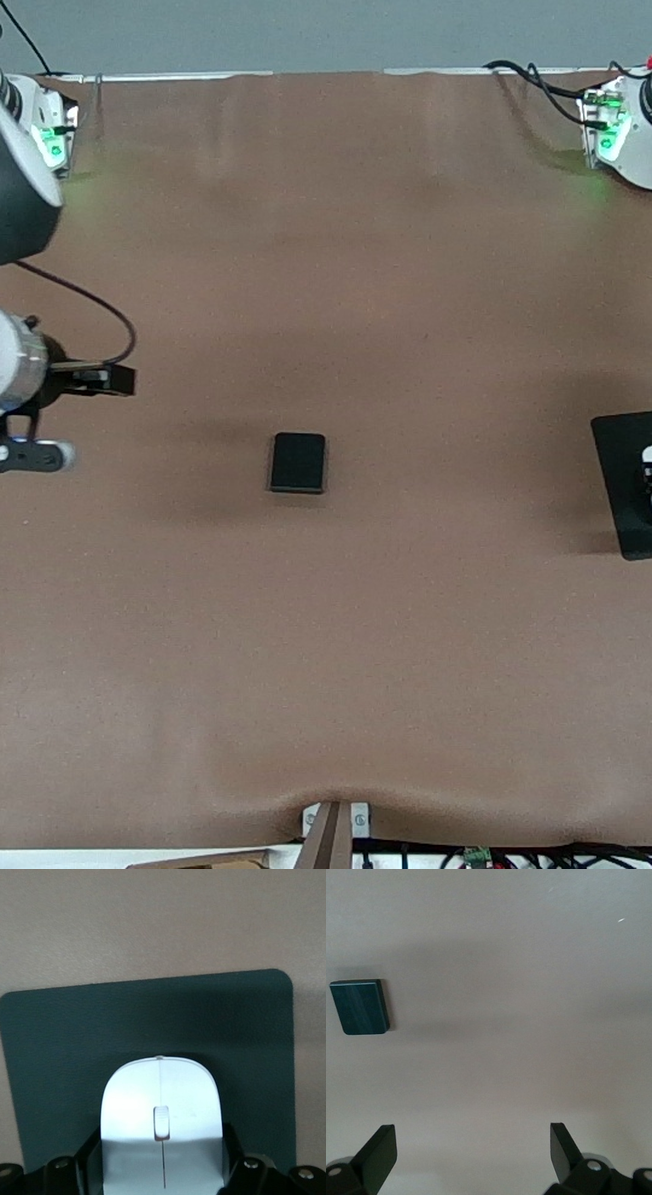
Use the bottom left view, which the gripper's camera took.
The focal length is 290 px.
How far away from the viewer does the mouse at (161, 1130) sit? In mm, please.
141 mm
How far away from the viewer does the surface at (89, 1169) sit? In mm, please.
122 mm
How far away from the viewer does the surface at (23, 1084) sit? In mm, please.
172 mm
